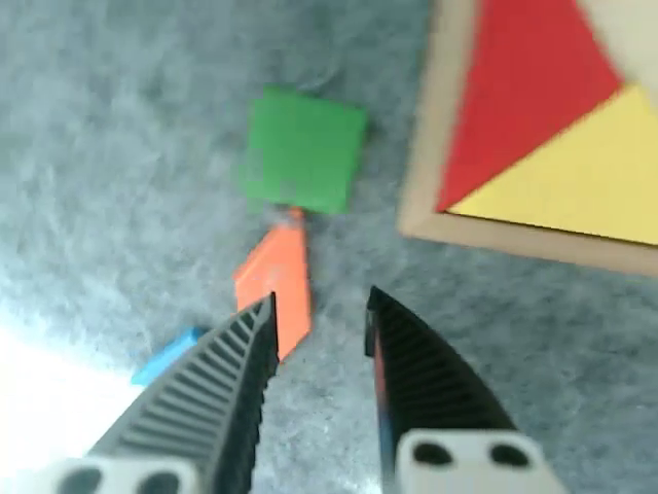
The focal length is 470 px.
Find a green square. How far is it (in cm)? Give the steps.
Position in the image: (300, 164)
Opposite edges: (249, 139), (356, 165)
Span in the image = √((356 - 249)² + (165 - 139)²) = 110 px
Actual span ≈ 3.4 cm
Depth = focal length × actual span / span in the image = 470 × 3.4 / 110 = 14.5 cm
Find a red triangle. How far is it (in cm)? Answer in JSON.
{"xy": [540, 72], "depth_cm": 12.9}
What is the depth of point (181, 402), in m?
0.087
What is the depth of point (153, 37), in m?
0.140
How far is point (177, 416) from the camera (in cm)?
8.4
